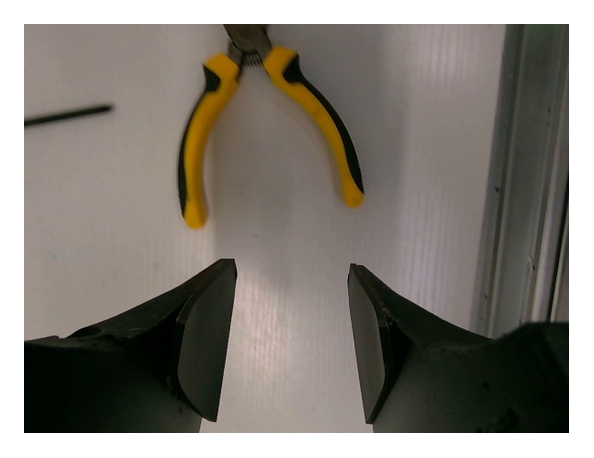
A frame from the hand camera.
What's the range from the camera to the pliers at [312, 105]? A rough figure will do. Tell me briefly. Roughly 18 cm.
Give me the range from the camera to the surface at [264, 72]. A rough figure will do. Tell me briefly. 20 cm.
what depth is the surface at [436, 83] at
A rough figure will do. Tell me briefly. Maybe 20 cm.
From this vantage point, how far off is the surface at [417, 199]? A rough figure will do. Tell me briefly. Roughly 21 cm from the viewpoint.
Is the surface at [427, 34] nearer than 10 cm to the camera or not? No.
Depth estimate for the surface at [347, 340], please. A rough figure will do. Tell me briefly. Looks like 22 cm.
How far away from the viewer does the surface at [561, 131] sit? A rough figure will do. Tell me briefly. Roughly 21 cm.
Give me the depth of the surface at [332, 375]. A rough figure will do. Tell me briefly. It's about 23 cm away.
